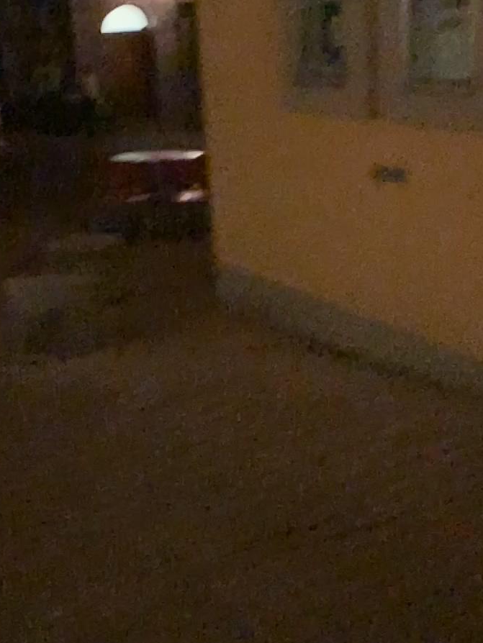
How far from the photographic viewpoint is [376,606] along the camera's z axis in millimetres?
3059

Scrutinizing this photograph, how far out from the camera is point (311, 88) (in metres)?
4.76

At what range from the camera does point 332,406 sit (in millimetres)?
4598

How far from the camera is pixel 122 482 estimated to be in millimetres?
4007

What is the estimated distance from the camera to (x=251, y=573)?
10.8 ft

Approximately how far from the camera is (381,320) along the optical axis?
4.81 m

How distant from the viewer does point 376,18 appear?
14.0 ft

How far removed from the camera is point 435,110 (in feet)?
13.7

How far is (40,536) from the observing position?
3.58 m

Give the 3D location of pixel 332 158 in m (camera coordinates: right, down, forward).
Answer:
(0.38, -0.68, 4.82)
